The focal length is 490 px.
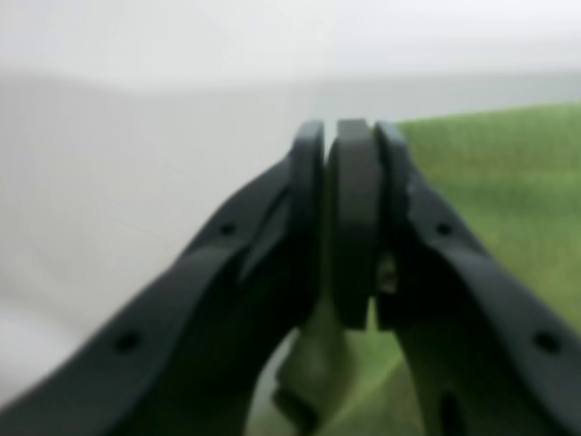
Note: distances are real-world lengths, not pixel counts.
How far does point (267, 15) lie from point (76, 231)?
107 millimetres

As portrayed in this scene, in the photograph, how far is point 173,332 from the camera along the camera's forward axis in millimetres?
66

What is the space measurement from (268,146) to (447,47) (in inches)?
2.90

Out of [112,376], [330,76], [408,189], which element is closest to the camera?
[112,376]

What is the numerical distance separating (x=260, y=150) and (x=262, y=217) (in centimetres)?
9.2

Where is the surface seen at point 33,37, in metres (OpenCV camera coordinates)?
(-0.094, -0.067, 0.184)

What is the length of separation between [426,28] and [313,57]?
42 millimetres

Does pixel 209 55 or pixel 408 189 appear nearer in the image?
pixel 408 189

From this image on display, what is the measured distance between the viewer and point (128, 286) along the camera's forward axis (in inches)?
7.49

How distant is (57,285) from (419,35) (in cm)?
16.2

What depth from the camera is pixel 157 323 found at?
0.223 ft

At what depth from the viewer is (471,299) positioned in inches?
2.75

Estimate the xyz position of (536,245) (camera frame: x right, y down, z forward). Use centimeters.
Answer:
(7.6, 0.9, 14.5)

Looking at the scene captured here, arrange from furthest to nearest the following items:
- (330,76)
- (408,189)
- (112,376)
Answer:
(330,76) → (408,189) → (112,376)

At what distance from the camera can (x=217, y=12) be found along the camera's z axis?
0.17 meters

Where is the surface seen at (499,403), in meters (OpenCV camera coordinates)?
(0.027, 0.024, 0.062)

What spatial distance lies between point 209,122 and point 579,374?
0.492 ft

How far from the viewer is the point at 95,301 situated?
19.2cm

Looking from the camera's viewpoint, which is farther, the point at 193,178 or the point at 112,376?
the point at 193,178

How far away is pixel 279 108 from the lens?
0.18 m

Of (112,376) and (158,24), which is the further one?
(158,24)

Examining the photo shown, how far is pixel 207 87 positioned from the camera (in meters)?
0.18

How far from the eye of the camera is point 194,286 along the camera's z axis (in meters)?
0.07
